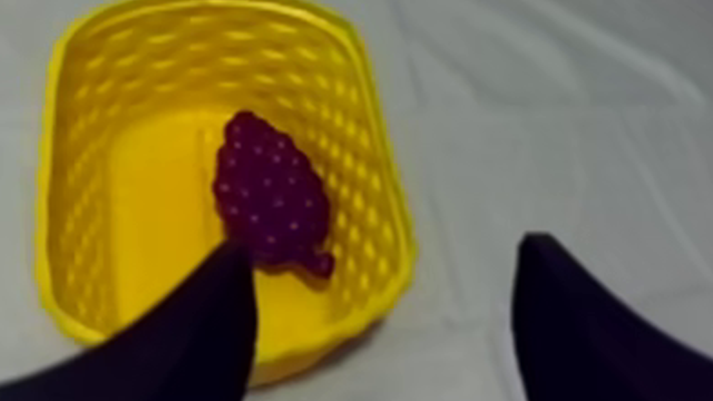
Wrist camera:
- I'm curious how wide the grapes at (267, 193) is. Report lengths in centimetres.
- Just about 6.3 centimetres.
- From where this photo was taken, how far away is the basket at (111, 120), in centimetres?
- About 40.7 centimetres from the camera.
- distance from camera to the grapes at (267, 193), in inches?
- Looks like 15.2 inches.
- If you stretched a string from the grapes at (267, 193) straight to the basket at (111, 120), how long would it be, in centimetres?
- Around 11.4 centimetres.
